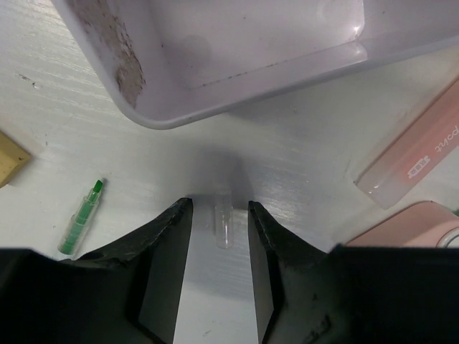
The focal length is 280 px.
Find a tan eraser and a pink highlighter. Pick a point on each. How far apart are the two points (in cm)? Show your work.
Tan eraser: pixel (11, 158), depth ≈ 12.5 cm
Pink highlighter: pixel (416, 154), depth ≈ 13.7 cm
Difference in the image plane ≈ 19.0 cm
Depth difference = 13.7 − 12.5 = 1.2 cm
Distance = √(difference in the image plane² + depth difference²) = √(19.0² + 1.2²) = 19.0 cm
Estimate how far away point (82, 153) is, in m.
0.137
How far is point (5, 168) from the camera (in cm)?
12.5
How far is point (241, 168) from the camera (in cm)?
14.6
